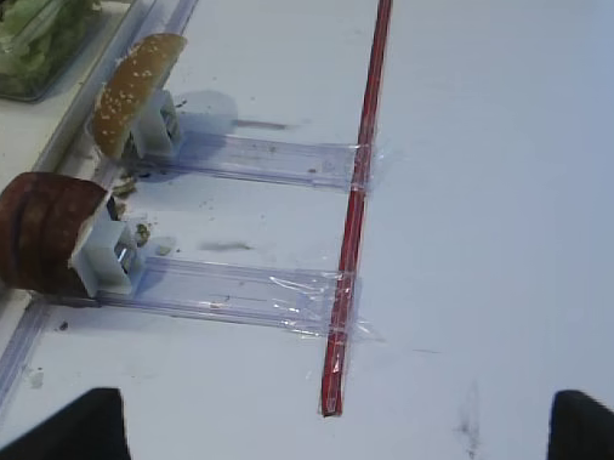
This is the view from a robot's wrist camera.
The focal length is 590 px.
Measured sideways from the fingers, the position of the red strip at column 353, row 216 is 1 cm to the right.
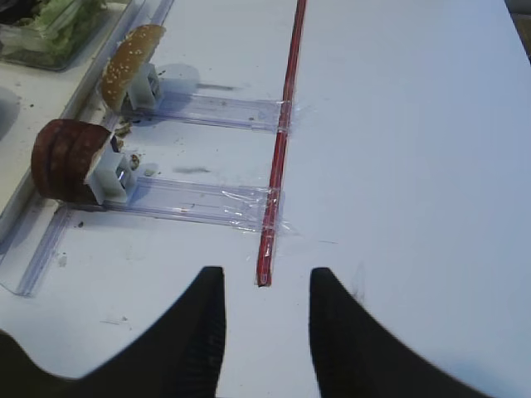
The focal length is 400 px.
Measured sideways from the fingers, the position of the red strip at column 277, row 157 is 1 cm to the right.
